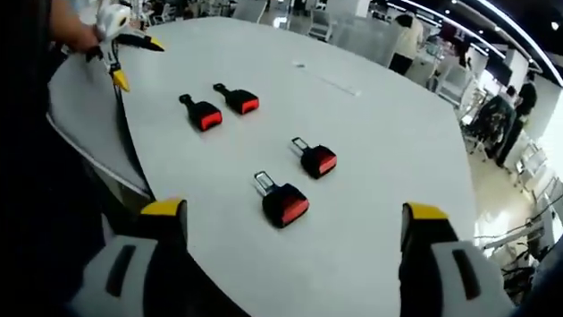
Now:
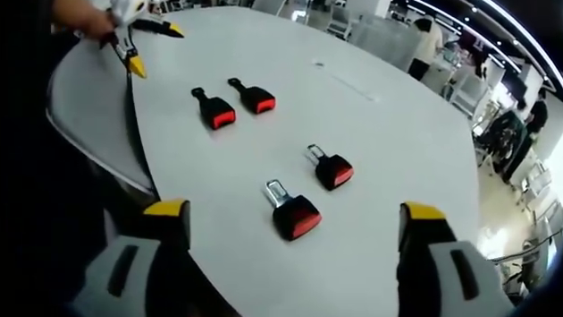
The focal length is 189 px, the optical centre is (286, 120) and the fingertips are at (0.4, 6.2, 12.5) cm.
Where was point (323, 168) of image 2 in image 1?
[308, 158]
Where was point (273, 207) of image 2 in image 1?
[262, 196]
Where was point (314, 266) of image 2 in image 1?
[307, 252]
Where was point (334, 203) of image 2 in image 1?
[321, 190]
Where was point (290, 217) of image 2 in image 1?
[279, 204]
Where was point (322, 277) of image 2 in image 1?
[317, 262]
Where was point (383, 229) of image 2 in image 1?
[375, 213]
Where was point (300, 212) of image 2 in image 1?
[288, 200]
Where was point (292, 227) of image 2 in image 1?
[281, 213]
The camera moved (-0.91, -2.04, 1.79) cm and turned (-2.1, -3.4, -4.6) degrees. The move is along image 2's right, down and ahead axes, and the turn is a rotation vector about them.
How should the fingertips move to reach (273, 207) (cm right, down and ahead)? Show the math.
Match in image 1: (262, 196)
Lens distortion: small
With the camera's turn undone = (262, 196) rotated by (2.1, 3.4, 4.6) degrees = (268, 186)
Parallax in y = 186 - 207 = -21 px
Pixels from centre = 186 - 120 = 66 px
Depth = (focal length · move down - pixels from centre · move ahead) / parallax = (189 · (-2.04) - 66 · 1.79) / (-21) = (-385.56 - 118.14) / (-21) = -503.7 / (-21) = 24.0 cm
Right of the camera ≈ -1.7 cm
Down from the camera ≈ 11.9 cm
From the fingertips = (right, down, depth) - fingertips = (-1.7, 11.9, 24.0) - (0.4, 6.2, 12.5) = (-2.1, 5.7, 11.5) cm
Between the fingers? no
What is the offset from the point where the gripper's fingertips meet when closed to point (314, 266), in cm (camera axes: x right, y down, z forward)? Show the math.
Match in image 1: (307, 252)
Lens distortion: too large to triangulate
Depth ≈ 17.8 cm
Right of the camera ≈ 3.4 cm
Down from the camera ≈ 17.7 cm
From the fingertips = (right, down, depth) - fingertips = (3.4, 17.7, 17.8) - (0.4, 6.2, 12.5) = (3.0, 11.5, 5.3) cm
Between the fingers? no
